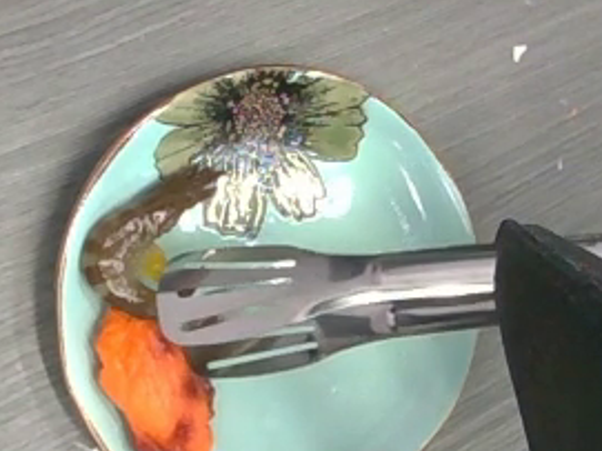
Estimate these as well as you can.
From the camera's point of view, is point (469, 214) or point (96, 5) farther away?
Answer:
point (469, 214)
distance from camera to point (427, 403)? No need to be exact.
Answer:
approximately 46 cm
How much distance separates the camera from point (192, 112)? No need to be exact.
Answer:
approximately 40 cm
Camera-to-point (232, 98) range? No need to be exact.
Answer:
approximately 41 cm
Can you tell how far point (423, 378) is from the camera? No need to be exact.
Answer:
approximately 46 cm
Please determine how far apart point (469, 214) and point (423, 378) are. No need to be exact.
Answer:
approximately 9 cm
